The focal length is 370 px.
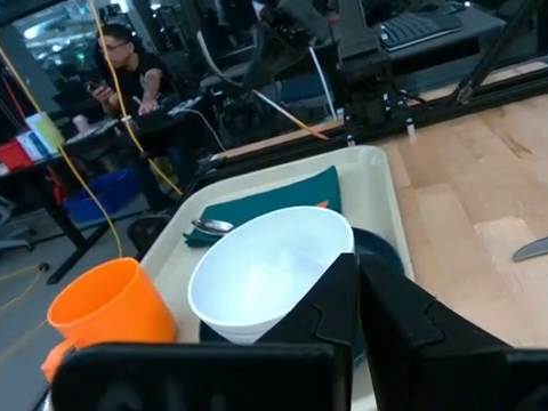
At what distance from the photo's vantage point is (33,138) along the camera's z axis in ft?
6.968

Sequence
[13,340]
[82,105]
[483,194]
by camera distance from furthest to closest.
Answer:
[82,105] → [13,340] → [483,194]

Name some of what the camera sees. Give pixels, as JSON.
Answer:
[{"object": "person", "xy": [125, 69]}]

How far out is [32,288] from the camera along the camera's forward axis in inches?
105.55

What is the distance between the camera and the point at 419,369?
0.055 metres

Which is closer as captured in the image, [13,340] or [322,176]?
[322,176]

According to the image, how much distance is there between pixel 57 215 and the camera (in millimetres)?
2807

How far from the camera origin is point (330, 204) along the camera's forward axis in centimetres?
49.4

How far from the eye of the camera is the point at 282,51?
447 mm

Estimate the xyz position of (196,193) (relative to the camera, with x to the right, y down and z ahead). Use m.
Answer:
(-0.134, -0.021, 0.672)

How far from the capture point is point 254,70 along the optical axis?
0.464m

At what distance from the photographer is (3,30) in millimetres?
3449

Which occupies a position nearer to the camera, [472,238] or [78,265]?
[472,238]

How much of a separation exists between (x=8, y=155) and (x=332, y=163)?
2173mm

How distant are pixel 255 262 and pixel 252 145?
509 millimetres

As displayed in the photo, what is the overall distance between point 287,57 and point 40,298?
104.64 inches

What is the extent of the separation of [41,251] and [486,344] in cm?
372.0

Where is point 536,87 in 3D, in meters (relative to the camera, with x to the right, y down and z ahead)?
(0.435, -0.197, 0.570)
